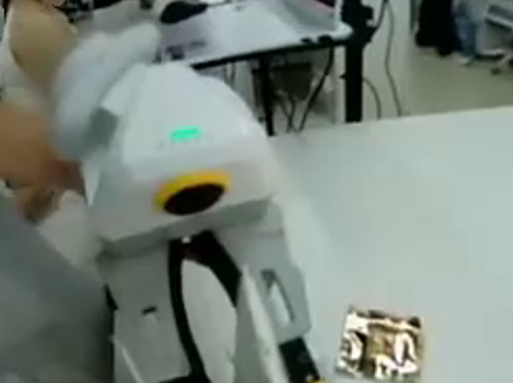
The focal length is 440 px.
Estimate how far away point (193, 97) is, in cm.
14.2
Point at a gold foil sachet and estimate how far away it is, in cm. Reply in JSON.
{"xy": [380, 344], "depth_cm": 32.0}
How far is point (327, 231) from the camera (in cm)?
43.0
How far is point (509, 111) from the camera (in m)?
0.647
